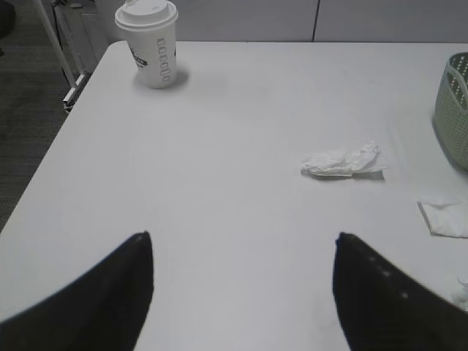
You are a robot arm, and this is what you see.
Query: The basket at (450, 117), relative to the gripper: left side or right side?
Result: Right, as far as I can tell.
Query: Along the direction of approach, how far does the basket lie ahead of the tips?
Result: About 32.3 cm, forward only.
